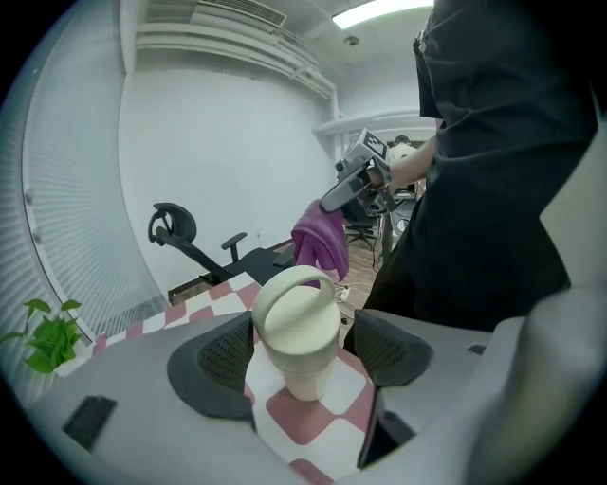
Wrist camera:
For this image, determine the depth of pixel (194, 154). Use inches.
approx. 44.3 inches

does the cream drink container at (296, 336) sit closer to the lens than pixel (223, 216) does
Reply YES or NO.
YES

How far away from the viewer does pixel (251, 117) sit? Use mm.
approx. 1440 millimetres

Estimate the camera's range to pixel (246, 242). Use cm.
approx. 188.4 centimetres

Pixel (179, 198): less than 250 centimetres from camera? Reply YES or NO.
YES

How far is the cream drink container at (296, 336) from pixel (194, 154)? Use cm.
approx. 181.3 centimetres

